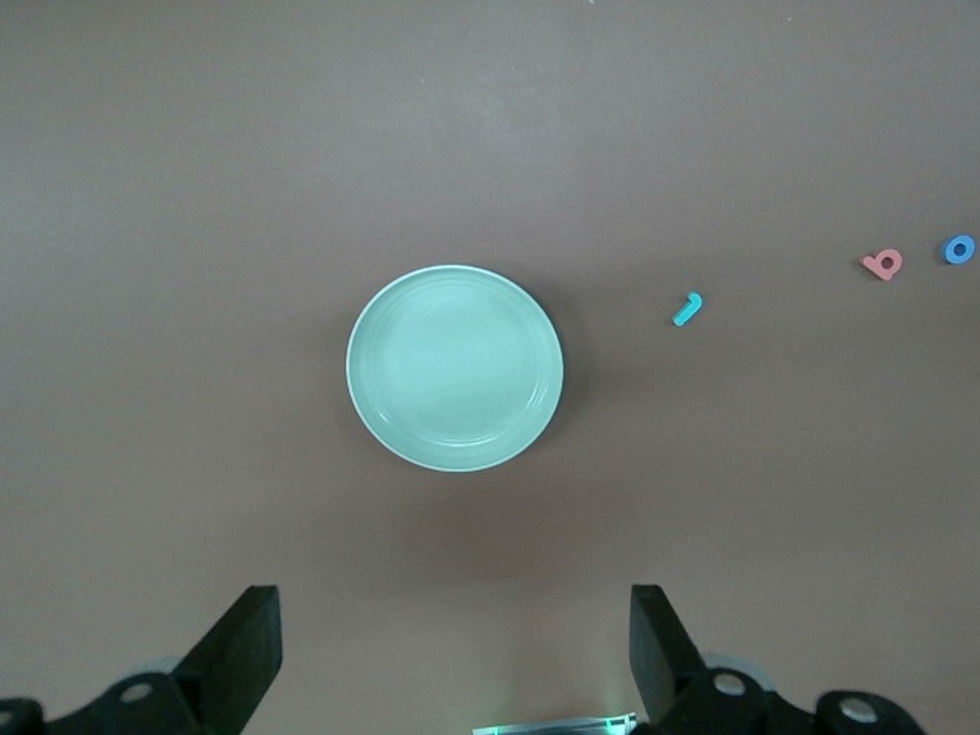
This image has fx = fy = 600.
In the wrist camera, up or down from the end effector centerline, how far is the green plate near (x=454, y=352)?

4.7 cm up

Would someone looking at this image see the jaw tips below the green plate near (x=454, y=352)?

yes

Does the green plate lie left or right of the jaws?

left

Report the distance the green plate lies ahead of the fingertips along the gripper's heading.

39.8 cm

